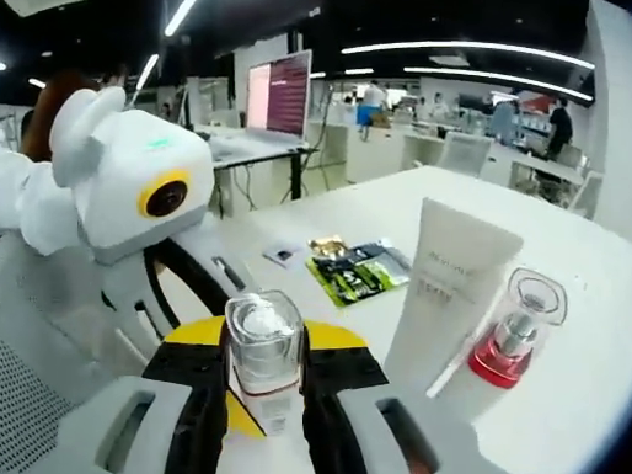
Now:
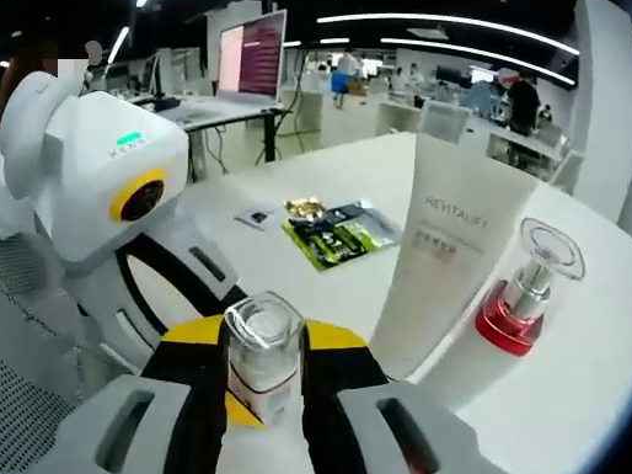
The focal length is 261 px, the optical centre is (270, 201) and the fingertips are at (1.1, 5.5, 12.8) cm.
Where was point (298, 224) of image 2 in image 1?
[321, 263]
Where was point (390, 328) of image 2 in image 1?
[396, 363]
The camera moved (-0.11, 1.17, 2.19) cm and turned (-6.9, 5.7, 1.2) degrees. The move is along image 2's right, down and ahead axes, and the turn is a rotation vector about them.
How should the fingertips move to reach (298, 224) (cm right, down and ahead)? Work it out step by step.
Match in image 1: (321, 263)
Lens distortion: small
With the camera's turn undone = (321, 263) rotated by (6.9, -5.7, -1.2) degrees = (295, 229)
Disparity in y = 229 - 224 = 5 px, too small to triangulate
Depth by eye ≈ 38.2 cm
Right of the camera = (x - centre x) · depth / focal length = (298 - 270) · 38.2 / 261 = 4.1 cm
Down from the camera = (y - centre y) · depth / focal length = (224 - 201) · 38.2 / 261 = 3.4 cm
From the fingertips = (right, down, depth) - fingertips = (4.1, 3.4, 38.2) - (1.1, 5.5, 12.8) = (3.0, -2.1, 25.4) cm
Would the fingertips close on that exact spot? no
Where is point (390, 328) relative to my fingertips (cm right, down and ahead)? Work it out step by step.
Match in image 1: (396, 363)
Lens distortion: too large to triangulate
Depth by eye ≈ 13.5 cm
Right of the camera ≈ 7.4 cm
Down from the camera ≈ 7.8 cm
From the fingertips = (right, down, depth) - fingertips = (7.4, 7.8, 13.5) - (1.1, 5.5, 12.8) = (6.3, 2.3, 0.7) cm
Would the fingertips close on that exact spot? no
